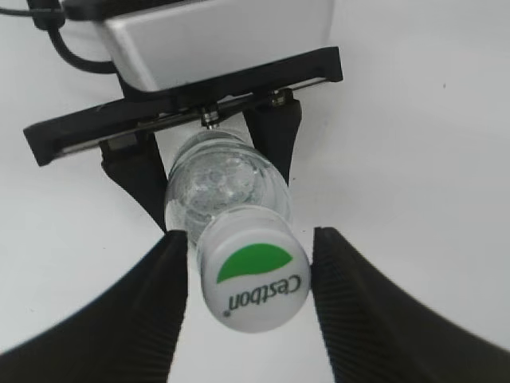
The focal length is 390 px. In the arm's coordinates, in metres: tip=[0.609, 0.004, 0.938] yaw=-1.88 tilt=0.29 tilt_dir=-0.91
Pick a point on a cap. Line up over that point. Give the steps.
Cap: at (253, 272)
Spot straight below the gripper: (253, 258)
Error right in the image ≈ -0.003 m
Error up in the image ≈ 0.003 m
Image right, in the arm's axes = (cos(yaw), sin(yaw)) = (cos(-1.88), sin(-1.88)) = (-0.304, -0.953)
Image up, in the arm's axes = (-sin(yaw), cos(yaw)) = (0.953, -0.304)
Move = error right · image right + error up · image up = -0.003 · (-0.304, -0.953) + 0.003 · (0.953, -0.304) = (0.004, 0.002) m
New position = tip + move = (0.609, 0.004) + (0.004, 0.002) = (0.613, 0.006) m
Length of the move = √(0.004² + 0.002²) = 0.004 m
Lined up to begin with (within 0.02 m)? 0.004 < 0.02, so yes
